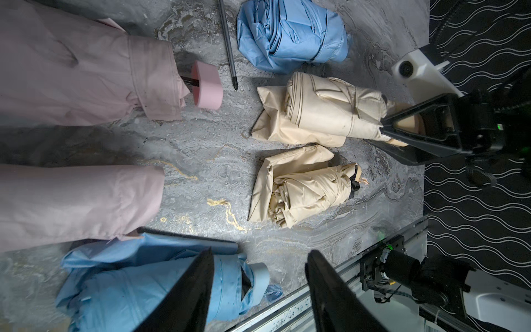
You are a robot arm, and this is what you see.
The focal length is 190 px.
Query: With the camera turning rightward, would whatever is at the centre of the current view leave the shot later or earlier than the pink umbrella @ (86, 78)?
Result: later
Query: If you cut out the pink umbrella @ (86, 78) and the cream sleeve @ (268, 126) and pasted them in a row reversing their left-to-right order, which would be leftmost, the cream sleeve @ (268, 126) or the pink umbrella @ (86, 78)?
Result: the cream sleeve
